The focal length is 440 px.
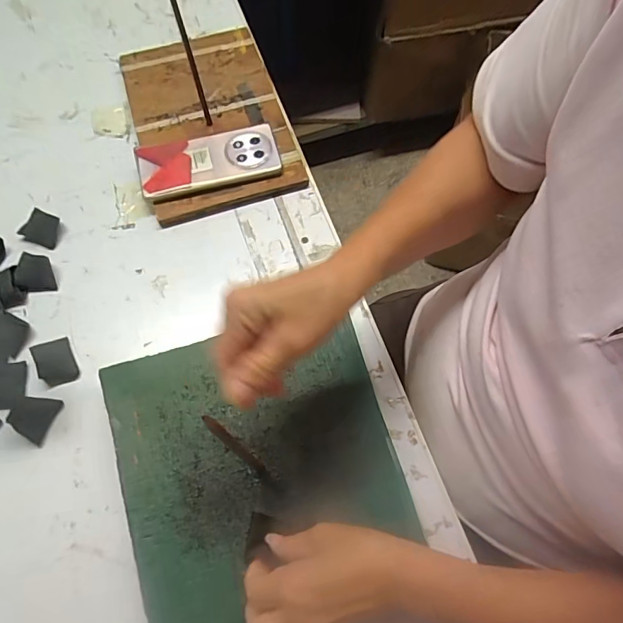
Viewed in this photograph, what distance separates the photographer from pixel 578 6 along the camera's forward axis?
248 millimetres

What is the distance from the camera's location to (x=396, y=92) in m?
1.235

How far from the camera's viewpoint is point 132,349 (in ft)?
1.465

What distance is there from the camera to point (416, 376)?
0.425m

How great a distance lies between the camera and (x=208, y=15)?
63.7 centimetres

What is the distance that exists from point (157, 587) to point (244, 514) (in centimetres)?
8.7

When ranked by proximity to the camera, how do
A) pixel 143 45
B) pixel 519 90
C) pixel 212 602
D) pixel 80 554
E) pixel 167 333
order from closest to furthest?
pixel 519 90, pixel 212 602, pixel 80 554, pixel 167 333, pixel 143 45

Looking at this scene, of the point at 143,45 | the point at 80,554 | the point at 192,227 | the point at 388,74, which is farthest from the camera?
the point at 388,74

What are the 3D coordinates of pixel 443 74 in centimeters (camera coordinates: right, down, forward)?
(34.9, -62.8, 123.0)

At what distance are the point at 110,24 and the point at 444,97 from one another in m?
0.981

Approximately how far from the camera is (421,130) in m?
1.458

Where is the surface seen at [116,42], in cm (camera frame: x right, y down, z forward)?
(-27.1, -36.9, 62.4)

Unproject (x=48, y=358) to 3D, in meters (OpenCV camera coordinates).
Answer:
(-0.263, 0.047, 0.430)

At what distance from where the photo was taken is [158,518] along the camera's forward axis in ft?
1.172

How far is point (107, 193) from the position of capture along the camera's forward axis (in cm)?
52.9

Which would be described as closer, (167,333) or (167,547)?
(167,547)

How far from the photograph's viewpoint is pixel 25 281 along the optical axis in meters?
0.464

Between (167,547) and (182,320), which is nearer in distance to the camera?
(167,547)

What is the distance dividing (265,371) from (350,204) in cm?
124.0

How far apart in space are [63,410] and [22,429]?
1.46 inches

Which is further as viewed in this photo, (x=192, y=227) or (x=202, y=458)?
(x=192, y=227)

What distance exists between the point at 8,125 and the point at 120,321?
326mm

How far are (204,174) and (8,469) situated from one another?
36.1cm
